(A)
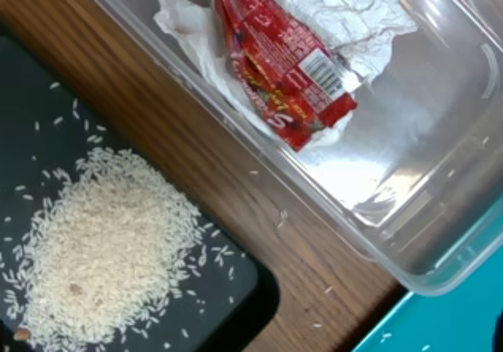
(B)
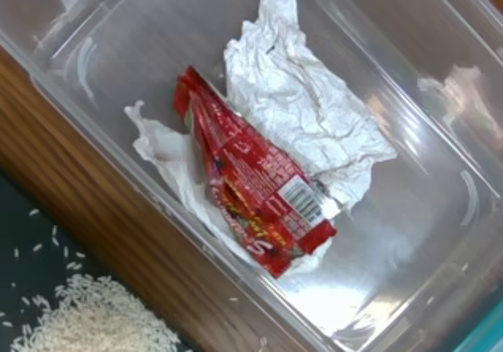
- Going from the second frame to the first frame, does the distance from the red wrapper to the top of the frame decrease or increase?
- decrease
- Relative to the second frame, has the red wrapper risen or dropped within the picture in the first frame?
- risen
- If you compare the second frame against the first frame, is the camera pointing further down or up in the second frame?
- up
